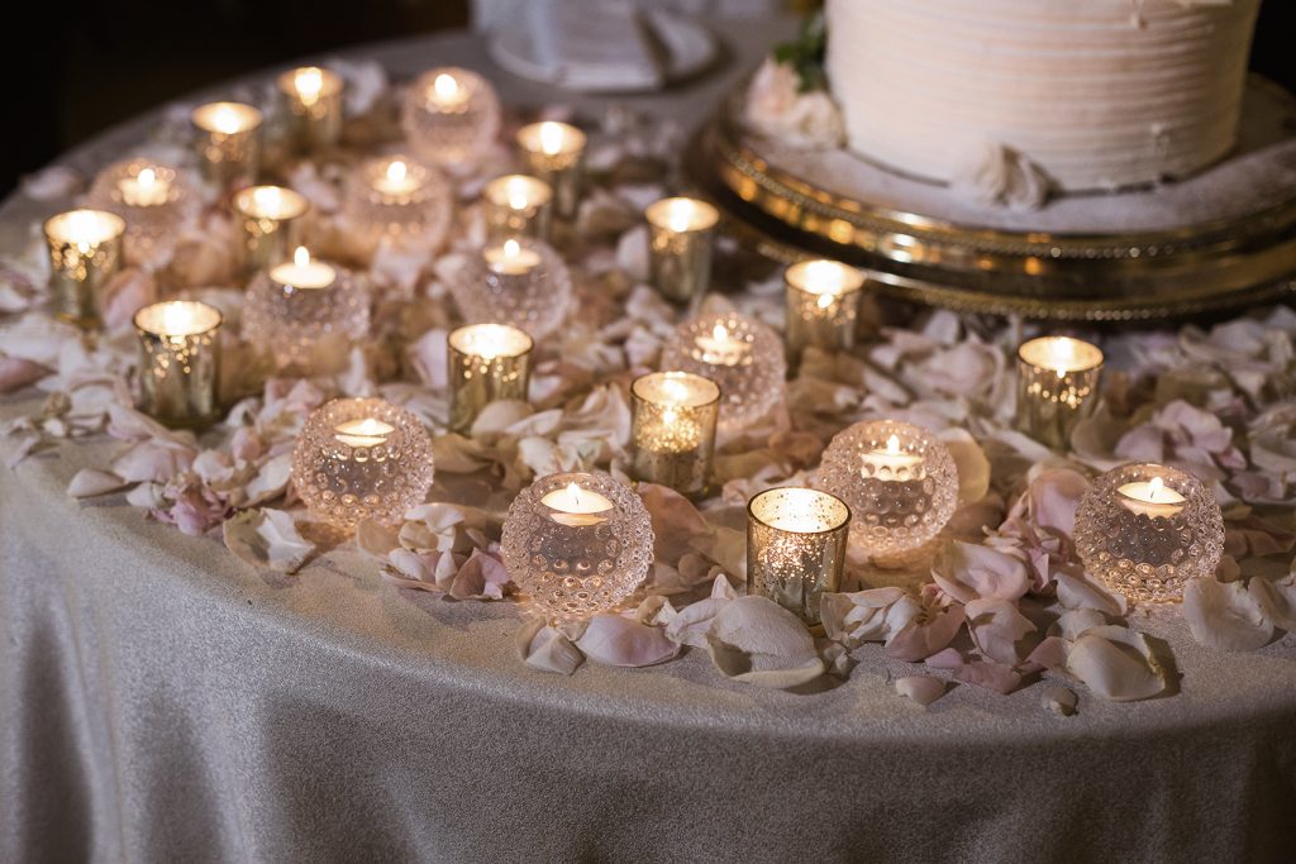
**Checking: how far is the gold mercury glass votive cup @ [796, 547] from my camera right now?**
1.37 m

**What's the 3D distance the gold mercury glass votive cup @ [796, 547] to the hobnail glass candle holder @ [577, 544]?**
0.13 m

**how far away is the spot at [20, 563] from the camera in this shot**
1.52 m

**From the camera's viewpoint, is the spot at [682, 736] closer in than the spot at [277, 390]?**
yes

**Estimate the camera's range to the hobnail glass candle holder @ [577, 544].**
1.36 m

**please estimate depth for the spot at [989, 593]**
1.42 m

